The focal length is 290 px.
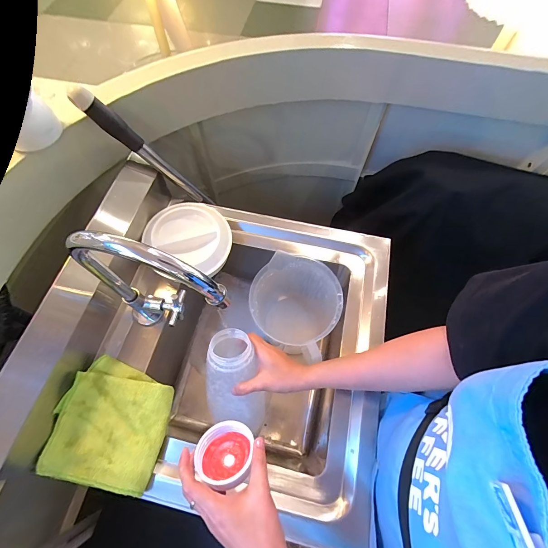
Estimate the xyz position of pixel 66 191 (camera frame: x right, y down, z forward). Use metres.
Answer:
(-0.332, -0.132, 0.468)

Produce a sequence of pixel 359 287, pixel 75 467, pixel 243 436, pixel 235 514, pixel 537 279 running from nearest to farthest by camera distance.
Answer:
1. pixel 537 279
2. pixel 235 514
3. pixel 243 436
4. pixel 75 467
5. pixel 359 287

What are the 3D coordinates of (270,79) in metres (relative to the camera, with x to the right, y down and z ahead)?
(-0.007, -0.373, 0.563)

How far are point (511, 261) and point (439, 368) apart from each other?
0.517 m

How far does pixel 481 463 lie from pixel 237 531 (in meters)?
0.228

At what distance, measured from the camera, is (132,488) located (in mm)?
386

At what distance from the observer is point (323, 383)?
1.366 ft

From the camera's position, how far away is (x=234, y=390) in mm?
442

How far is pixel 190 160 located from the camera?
0.693 m

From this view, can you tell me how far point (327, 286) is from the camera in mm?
564

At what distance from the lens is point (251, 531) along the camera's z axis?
28.2cm

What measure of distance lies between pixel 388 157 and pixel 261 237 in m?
0.457

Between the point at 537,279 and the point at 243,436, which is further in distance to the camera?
the point at 243,436

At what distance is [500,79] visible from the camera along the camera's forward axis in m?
0.527

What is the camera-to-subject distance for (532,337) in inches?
9.18

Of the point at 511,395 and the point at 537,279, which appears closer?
the point at 511,395

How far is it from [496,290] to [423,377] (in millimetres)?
128

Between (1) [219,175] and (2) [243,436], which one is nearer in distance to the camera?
(2) [243,436]

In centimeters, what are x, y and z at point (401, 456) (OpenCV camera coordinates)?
(15.2, 21.7, 34.8)

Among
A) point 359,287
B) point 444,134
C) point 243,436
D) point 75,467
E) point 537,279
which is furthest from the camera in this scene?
point 444,134

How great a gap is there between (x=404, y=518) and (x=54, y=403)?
46.8cm

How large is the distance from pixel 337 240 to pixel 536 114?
18.36 inches

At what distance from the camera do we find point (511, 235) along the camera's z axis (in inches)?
25.83
